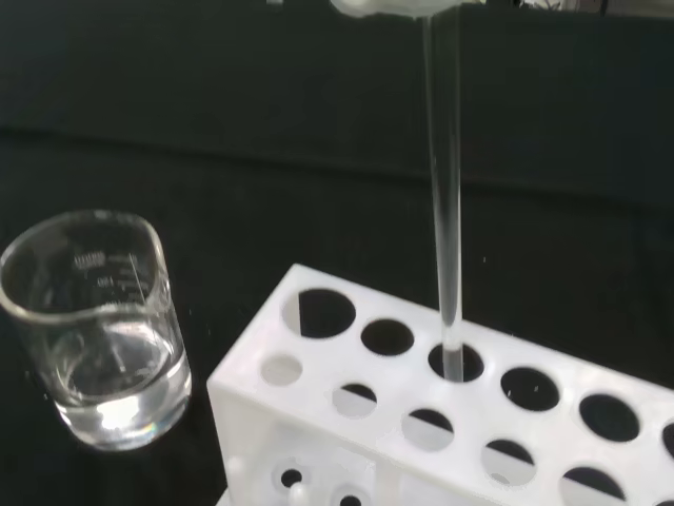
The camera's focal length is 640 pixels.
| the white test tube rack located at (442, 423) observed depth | 8.8 inches |
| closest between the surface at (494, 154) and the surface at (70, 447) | The surface at (70, 447) |
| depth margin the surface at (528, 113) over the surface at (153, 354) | 10.0 inches |
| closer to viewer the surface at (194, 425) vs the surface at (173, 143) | The surface at (194, 425) |
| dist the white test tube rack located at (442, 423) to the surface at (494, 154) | 12.5 inches |
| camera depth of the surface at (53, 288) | 11.8 inches |
